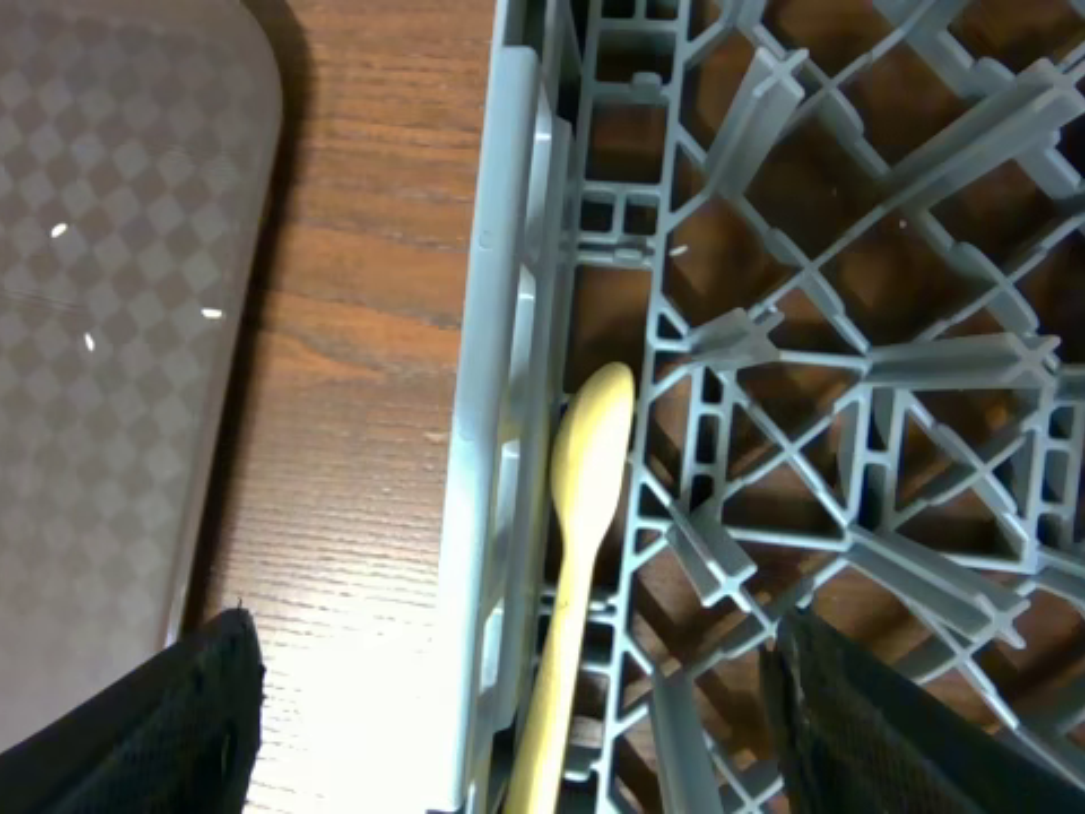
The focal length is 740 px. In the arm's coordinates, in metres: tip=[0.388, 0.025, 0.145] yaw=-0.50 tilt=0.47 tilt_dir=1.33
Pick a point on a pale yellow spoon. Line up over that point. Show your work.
Pale yellow spoon: at (588, 453)
Where the gripper would land: (559, 532)
Offset right in the image ≈ 0.009 m
Offset up in the image ≈ 0.024 m
Image right, in the arm's axes = (cos(yaw), sin(yaw)) = (cos(-0.50), sin(-0.50)) = (0.878, -0.479)
Image up, in the arm's axes = (-sin(yaw), cos(yaw)) = (0.479, 0.878)
Move = offset right × image right + offset up × image up = 0.009 × (0.878, -0.479) + 0.024 × (0.479, 0.878) = (0.019, 0.017) m
New position = tip + move = (0.388, 0.025) + (0.019, 0.017) = (0.407, 0.042) m
Length of the move = √(0.019² + 0.017²) = 0.025 m
Already lined up (within 0.02 m)? 0.025 ≥ 0.02, so no
